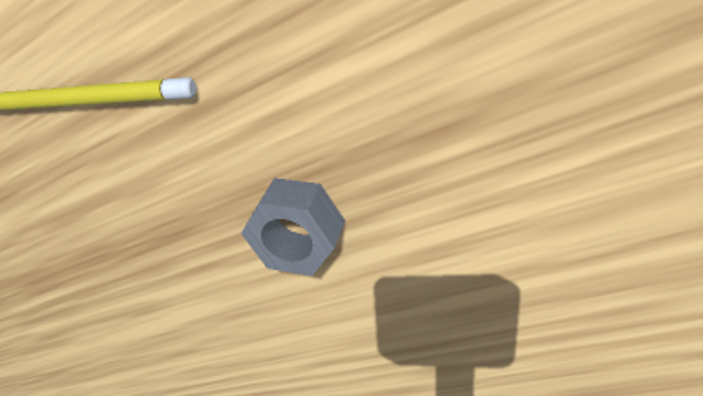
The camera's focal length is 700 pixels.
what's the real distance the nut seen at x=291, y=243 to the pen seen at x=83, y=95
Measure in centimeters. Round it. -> 10 centimeters
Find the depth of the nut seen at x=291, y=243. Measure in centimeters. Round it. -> 28 centimeters
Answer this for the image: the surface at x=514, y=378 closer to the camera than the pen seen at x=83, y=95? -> No
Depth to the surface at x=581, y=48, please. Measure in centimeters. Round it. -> 21 centimeters
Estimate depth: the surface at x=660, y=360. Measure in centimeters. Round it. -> 28 centimeters
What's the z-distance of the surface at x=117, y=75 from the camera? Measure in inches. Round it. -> 10 inches
